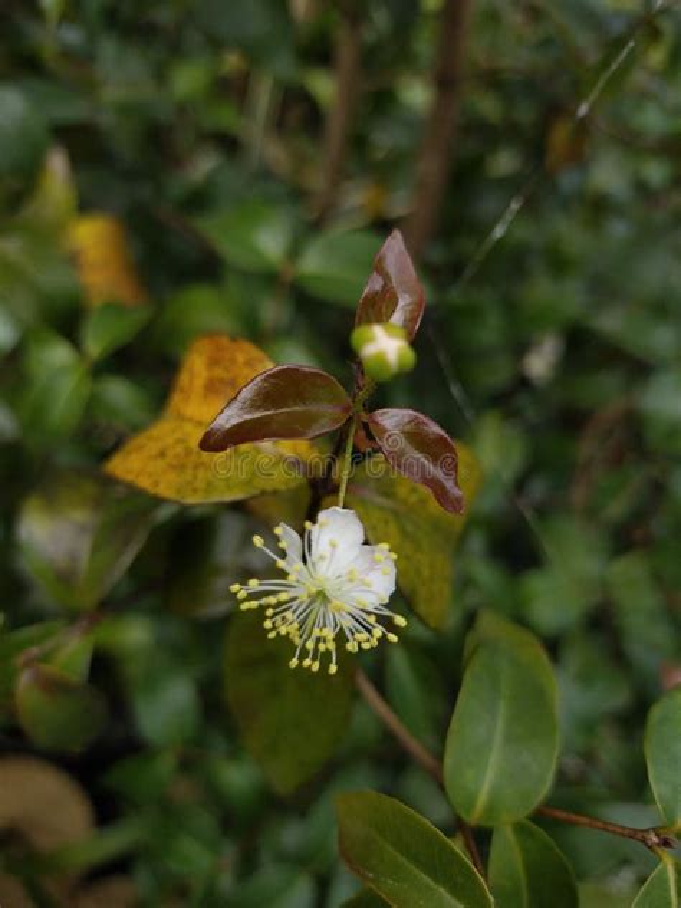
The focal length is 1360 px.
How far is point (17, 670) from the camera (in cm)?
17.8
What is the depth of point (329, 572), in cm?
16.0
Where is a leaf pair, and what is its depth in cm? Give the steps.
Position in the image: (329, 413)
Edges: (234, 398), (456, 459)
Apparent size = √((456 − 234)² + (459 − 398)²) = 230 px
Actual size ≈ 2.6 cm
Distance = focal length × actual size / apparent size = 1360 × 2.6 / 230 = 15.4 cm
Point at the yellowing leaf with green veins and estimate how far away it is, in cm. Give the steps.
Position in the image: (187, 424)
Edges: (163, 497), (265, 355)
Apparent size = √((265 − 163)² + (497 − 355)²) = 175 px
Actual size ≈ 2.2 cm
Distance = focal length × actual size / apparent size = 1360 × 2.2 / 175 = 17.1 cm
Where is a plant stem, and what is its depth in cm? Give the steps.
Position in the image: (436, 772)
Edges: (355, 683), (674, 846)
Apparent size = √((674 − 355)² + (846 − 683)²) = 358 px
Actual size ≈ 4.8 cm
Distance = focal length × actual size / apparent size = 1360 × 4.8 / 358 = 18.2 cm
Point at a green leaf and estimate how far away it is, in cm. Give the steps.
Position in the image: (502, 726)
Edges: (493, 825), (510, 624)
Apparent size = √((510 − 493)² + (825 − 624)²) = 202 px
Actual size ≈ 2.5 cm
Distance = focal length × actual size / apparent size = 1360 × 2.5 / 202 = 16.8 cm
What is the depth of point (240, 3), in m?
0.218
